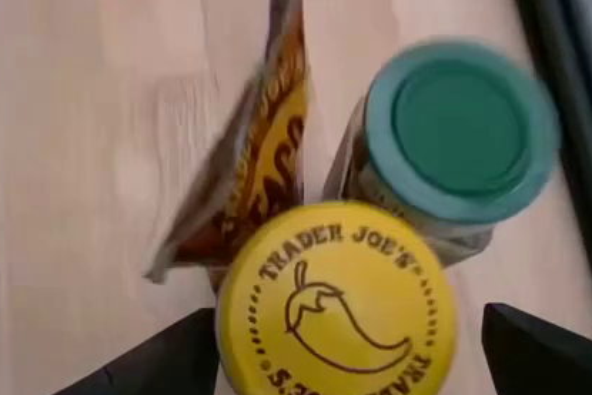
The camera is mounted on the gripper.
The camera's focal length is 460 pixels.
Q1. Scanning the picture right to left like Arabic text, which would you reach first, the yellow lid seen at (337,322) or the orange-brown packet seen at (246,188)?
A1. the yellow lid

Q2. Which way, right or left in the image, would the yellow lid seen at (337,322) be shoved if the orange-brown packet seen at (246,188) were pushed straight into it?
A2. right

